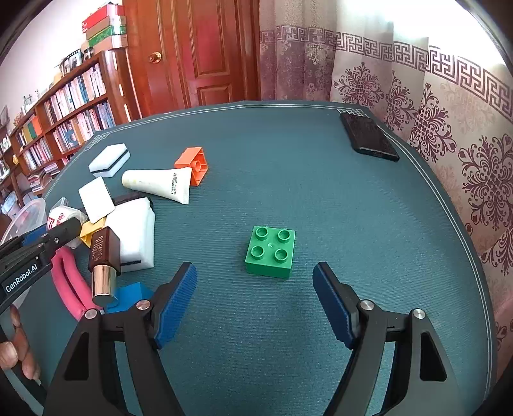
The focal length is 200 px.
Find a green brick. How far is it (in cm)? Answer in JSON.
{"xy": [271, 251], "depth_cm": 13.1}
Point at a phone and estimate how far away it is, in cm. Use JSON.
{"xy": [369, 137], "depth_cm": 26.1}
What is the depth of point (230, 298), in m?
0.129
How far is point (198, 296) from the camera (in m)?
0.130
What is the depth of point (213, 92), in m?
0.925
